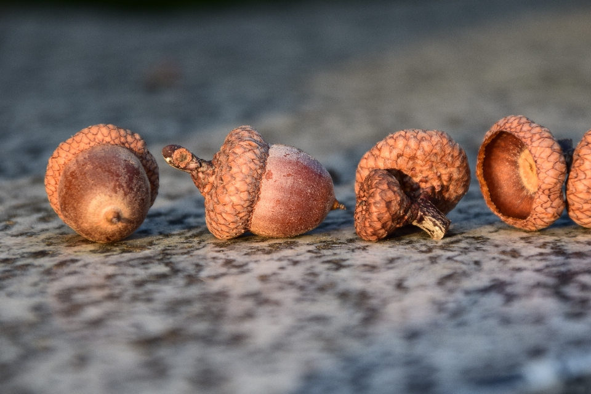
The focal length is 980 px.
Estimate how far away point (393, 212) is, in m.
0.159
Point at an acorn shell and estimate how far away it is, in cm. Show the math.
Location: (521, 173)
Opposite edges: (506, 117), (536, 229)
Size in pixels = sqrt((536 - 506)^2 + (229 - 117)^2) = 116 px
Physical size: about 2.0 cm
Distance = focal length * physical size / size in pixels = 980 * 2.0 / 116 = 16.9 cm
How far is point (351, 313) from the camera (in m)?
0.138
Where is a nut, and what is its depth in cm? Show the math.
Location: (101, 182)
Opposite edges: (101, 124), (103, 241)
Size in pixels = sqrt((103 - 101)^2 + (241 - 124)^2) = 117 px
Physical size: about 1.9 cm
Distance = focal length * physical size / size in pixels = 980 * 1.9 / 117 = 15.9 cm
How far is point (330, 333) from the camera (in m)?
0.133
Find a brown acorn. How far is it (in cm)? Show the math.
Location: (258, 186)
Opposite edges: (164, 159), (344, 207)
Size in pixels = sqrt((344 - 164)^2 + (207 - 159)^2) = 186 px
Physical size: about 3.1 cm
Distance = focal length * physical size / size in pixels = 980 * 3.1 / 186 = 16.3 cm
